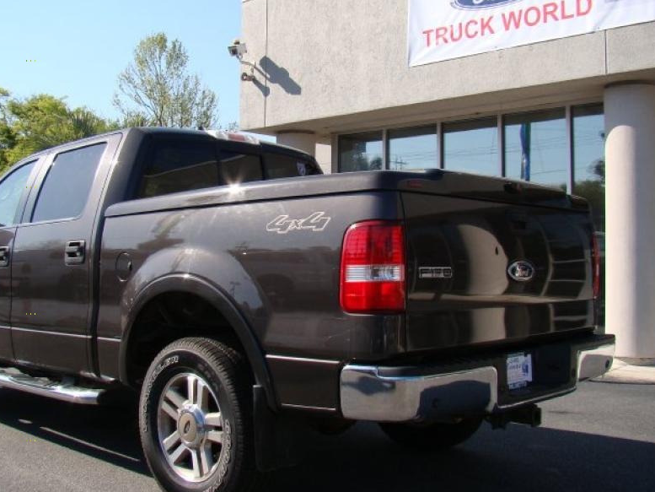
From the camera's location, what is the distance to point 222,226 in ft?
11.6

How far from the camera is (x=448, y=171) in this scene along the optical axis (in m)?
3.35

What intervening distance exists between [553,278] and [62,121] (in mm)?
40293

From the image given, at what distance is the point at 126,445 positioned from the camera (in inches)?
194

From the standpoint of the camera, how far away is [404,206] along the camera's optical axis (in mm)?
3084

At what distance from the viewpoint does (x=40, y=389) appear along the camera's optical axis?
14.8 feet

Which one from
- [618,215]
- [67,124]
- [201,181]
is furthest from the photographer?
[67,124]

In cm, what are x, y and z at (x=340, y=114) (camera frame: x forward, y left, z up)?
(1177, -22, 218)

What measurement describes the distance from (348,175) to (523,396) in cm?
138

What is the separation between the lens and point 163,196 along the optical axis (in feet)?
13.0

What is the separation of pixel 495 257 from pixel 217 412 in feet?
5.13

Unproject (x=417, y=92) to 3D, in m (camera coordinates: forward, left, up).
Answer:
(10.86, -1.37, 2.33)

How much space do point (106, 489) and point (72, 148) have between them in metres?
2.33

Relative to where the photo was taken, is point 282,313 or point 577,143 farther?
point 577,143

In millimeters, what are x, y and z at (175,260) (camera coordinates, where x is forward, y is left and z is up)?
(3704, 793, -75)

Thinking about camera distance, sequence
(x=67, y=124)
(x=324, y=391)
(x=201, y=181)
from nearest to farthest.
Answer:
(x=324, y=391)
(x=201, y=181)
(x=67, y=124)

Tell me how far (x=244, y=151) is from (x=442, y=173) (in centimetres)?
219

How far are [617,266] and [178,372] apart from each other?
7.29 meters

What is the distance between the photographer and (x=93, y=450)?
15.6 feet

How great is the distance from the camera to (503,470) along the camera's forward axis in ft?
14.9

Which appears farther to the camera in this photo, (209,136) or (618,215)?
(618,215)

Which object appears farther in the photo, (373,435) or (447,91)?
(447,91)

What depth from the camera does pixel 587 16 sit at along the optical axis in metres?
9.29
